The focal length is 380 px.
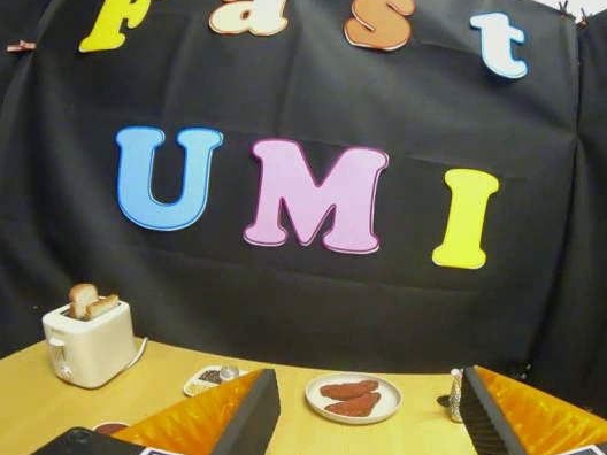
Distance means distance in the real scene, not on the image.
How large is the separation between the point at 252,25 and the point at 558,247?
3.867 feet

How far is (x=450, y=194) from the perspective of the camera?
93.3cm

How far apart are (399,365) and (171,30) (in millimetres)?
1305

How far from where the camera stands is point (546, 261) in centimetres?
92.5

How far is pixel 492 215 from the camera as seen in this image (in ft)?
3.047

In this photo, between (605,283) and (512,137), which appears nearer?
(605,283)

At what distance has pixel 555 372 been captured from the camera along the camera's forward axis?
834 mm

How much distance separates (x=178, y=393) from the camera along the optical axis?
2.201 ft

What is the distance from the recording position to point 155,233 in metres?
0.966

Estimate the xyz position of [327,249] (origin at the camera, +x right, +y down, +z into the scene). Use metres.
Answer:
(0.058, 0.065, 0.946)

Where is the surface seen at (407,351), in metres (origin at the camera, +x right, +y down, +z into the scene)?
(0.270, 0.389, 0.945)

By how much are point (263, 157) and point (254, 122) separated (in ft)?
0.375

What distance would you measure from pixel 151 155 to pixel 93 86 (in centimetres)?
36.8

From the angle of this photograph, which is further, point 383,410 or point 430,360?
point 430,360

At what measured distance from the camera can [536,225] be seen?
92.4 cm

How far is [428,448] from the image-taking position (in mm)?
511
